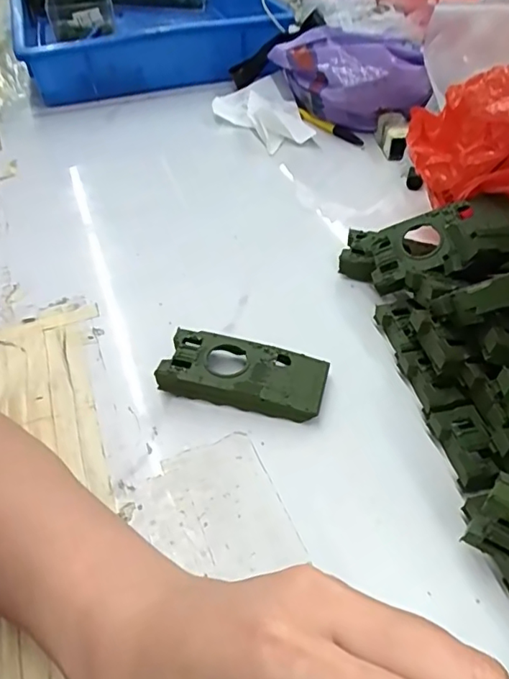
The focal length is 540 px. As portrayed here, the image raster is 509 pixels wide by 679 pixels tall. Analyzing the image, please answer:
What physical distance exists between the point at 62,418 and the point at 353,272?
24.3 cm

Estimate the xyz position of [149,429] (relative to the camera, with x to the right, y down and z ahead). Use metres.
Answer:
(-0.066, 0.056, 0.337)

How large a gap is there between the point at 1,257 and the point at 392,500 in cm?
38.8

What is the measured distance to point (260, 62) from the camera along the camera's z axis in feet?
2.270

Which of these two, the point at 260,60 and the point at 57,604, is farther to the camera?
the point at 260,60

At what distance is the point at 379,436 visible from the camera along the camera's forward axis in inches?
12.88

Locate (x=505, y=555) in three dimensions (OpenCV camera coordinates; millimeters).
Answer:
(114, 98, 244)

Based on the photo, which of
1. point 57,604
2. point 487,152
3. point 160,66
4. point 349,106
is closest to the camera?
point 57,604

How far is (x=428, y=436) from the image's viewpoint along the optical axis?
0.327 m

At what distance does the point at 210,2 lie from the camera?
0.974 meters

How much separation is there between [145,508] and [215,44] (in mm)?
630

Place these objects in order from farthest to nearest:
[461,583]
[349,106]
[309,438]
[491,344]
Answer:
[349,106]
[309,438]
[491,344]
[461,583]

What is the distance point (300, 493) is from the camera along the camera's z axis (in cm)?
30.3

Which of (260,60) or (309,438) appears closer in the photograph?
(309,438)

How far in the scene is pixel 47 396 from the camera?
346mm

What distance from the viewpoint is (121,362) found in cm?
37.9

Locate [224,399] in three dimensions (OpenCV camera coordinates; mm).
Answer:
(-19, 38, 341)

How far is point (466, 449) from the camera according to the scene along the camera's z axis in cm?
29.9

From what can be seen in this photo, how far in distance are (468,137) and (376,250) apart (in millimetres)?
107

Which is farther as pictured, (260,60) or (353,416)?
(260,60)

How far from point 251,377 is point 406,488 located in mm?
112

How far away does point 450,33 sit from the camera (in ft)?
1.493

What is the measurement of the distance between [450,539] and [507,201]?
235mm
